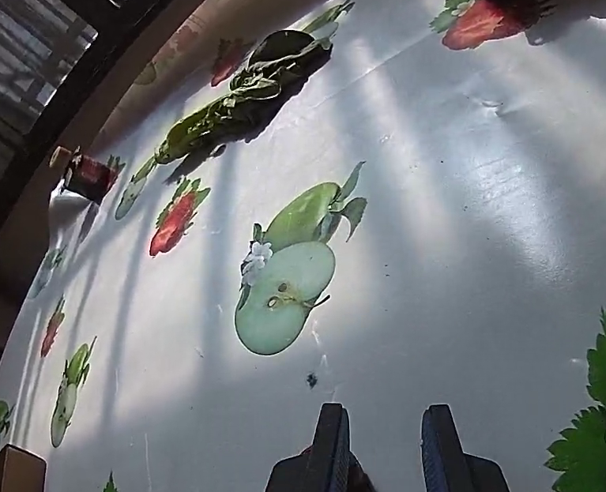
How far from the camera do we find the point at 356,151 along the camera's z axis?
9.46 inches

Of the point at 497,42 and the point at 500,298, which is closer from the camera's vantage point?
the point at 500,298

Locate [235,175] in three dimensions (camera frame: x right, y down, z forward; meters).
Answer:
(-0.046, -0.048, 0.329)

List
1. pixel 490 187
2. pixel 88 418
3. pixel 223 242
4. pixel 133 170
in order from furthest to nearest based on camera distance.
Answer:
1. pixel 133 170
2. pixel 88 418
3. pixel 223 242
4. pixel 490 187

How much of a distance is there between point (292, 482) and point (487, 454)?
0.189ft

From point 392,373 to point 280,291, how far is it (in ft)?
0.267

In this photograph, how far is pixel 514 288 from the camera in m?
0.136

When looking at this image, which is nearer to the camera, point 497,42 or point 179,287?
point 497,42

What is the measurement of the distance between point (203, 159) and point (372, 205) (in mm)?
238

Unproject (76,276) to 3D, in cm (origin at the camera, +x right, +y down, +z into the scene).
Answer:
(-27.1, 3.1, 53.3)

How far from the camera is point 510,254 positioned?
0.143m

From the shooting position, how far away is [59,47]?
1.354 m

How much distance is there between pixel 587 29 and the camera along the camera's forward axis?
17.3cm

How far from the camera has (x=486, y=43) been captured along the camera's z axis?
218mm

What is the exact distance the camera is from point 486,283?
0.145 m

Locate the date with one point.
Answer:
(358, 476)

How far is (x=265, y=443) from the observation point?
17.4cm

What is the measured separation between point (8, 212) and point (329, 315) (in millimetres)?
1888
